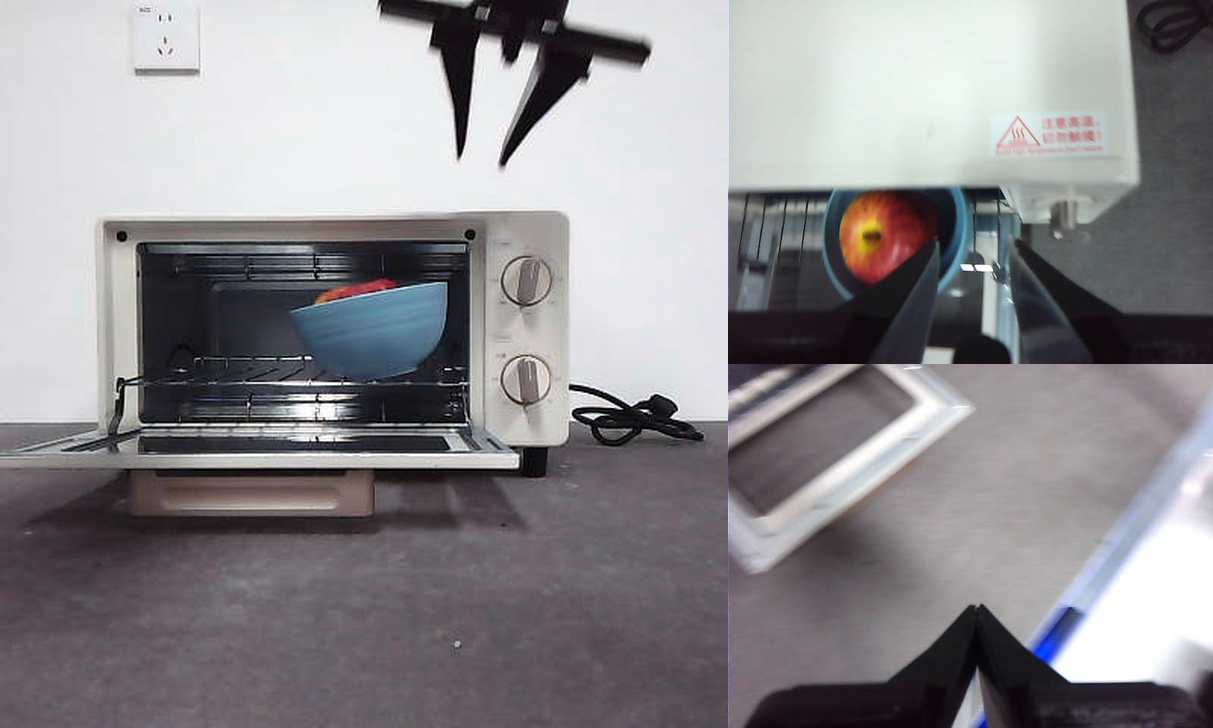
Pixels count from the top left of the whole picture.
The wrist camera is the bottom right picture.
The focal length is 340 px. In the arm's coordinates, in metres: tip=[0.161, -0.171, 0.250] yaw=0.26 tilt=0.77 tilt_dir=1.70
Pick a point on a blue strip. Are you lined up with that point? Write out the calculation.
Blue strip: pixel (1054, 629)
Going straight down, the gripper lands at: (947, 670)
Offset right in the image ≈ 0.112 m
Offset up in the image ≈ 0.041 m
Image right, in the arm's axes = (cos(yaw), sin(yaw)) = (cos(0.26), sin(0.26)) = (0.966, 0.257)
Image up, in the arm's axes = (-sin(yaw), cos(yaw)) = (-0.257, 0.966)
Move = offset right * image right + offset up * image up = 0.112 * (0.966, 0.257) + 0.041 * (-0.257, 0.966) = (0.098, 0.068) m
New position = tip + move = (0.161, -0.171) + (0.098, 0.068) = (0.259, -0.103) m
Distance to move = sqrt(0.098^2 + 0.068^2) = 0.119 m
Lined up (within 0.02 m)? 0.119 >= 0.02, so no
